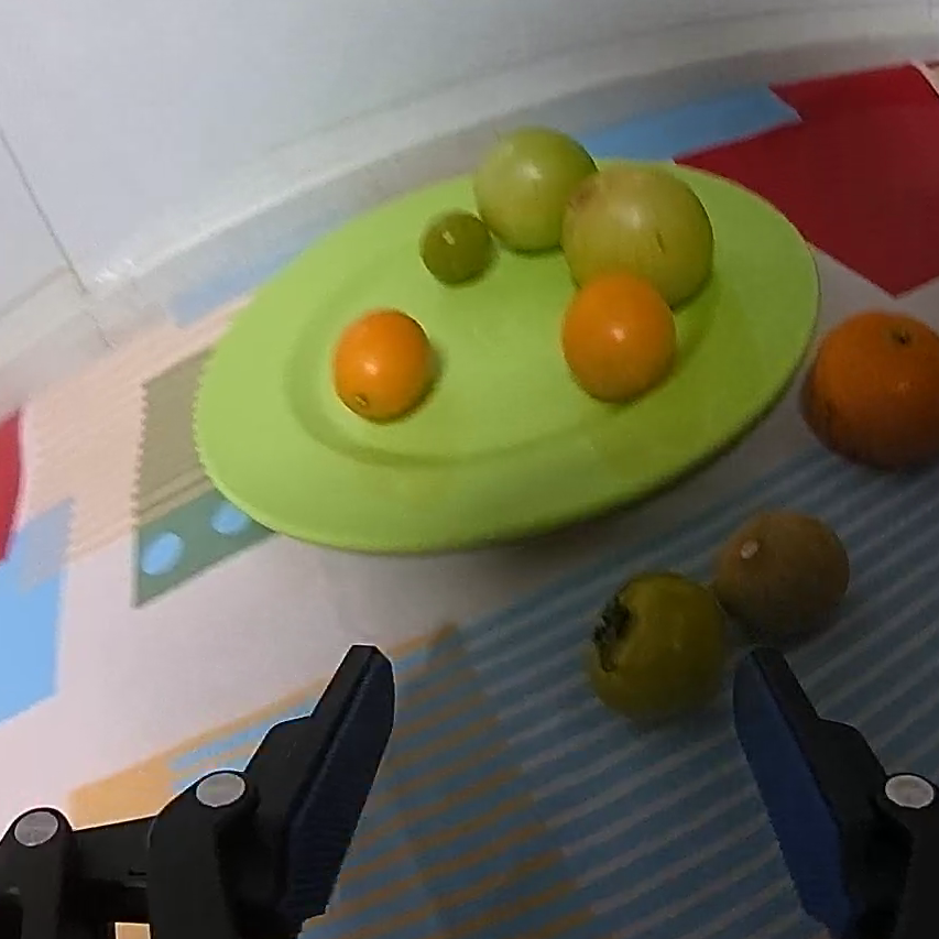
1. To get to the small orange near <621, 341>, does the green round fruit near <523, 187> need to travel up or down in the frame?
down
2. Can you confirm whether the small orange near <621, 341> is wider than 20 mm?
Yes
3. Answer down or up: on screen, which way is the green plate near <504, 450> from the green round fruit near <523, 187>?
down
